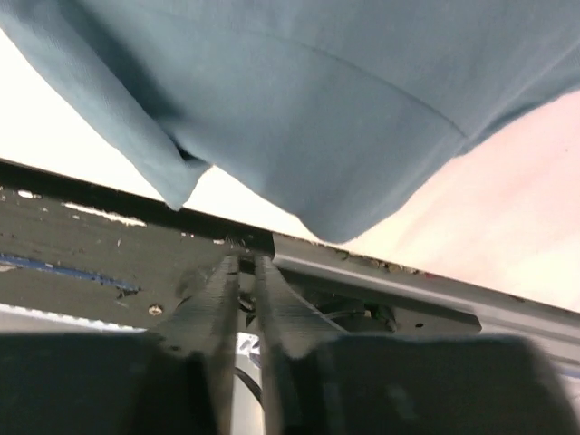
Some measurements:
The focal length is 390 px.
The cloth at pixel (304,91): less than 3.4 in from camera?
No.
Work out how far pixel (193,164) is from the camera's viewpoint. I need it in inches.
6.8
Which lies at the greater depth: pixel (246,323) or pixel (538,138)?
pixel (246,323)
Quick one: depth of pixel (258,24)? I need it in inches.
5.6
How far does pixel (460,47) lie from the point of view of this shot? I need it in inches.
5.9
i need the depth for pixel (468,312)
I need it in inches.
11.6
